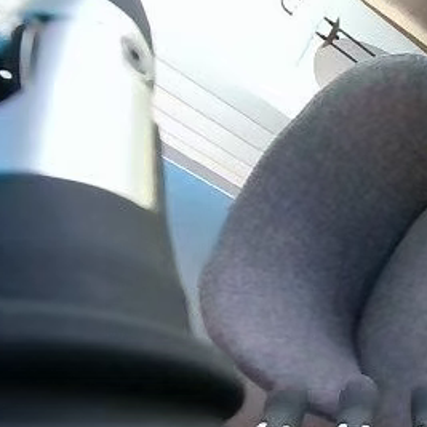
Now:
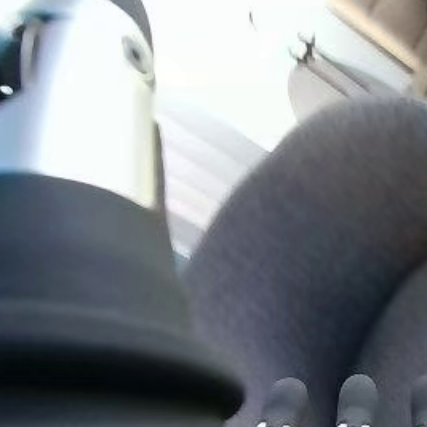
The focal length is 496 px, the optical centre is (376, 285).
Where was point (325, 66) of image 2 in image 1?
[349, 44]
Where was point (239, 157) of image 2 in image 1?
[270, 127]
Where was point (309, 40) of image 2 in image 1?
[334, 20]
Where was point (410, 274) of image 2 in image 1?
[420, 213]
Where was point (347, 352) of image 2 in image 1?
[367, 280]
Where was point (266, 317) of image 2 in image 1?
[299, 247]
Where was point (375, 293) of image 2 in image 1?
[390, 230]
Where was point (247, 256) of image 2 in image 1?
[284, 196]
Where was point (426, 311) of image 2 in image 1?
out of view
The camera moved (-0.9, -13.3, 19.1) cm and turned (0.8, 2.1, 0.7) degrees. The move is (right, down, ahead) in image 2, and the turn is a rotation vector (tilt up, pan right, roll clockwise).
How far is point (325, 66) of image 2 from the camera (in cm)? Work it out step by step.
In image 1: (349, 44)
Lens distortion: too large to triangulate
Depth by eye ≈ 183.0 cm
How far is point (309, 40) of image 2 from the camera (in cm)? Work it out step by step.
In image 1: (334, 20)
Lens distortion: too large to triangulate
Depth by eye ≈ 178.8 cm
